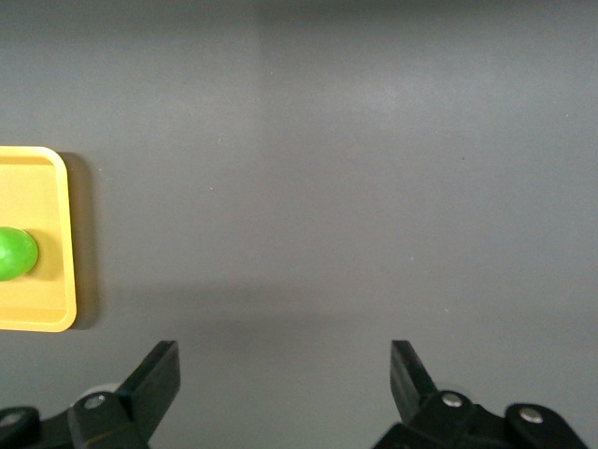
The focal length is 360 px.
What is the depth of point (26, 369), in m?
0.575
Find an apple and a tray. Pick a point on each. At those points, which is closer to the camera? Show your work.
Apple: pixel (17, 253), depth ≈ 49.1 cm
Tray: pixel (42, 313), depth ≈ 54.6 cm
Comparison: 49.1 < 54.6
Answer: apple
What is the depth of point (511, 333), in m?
0.497
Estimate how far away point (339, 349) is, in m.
0.523
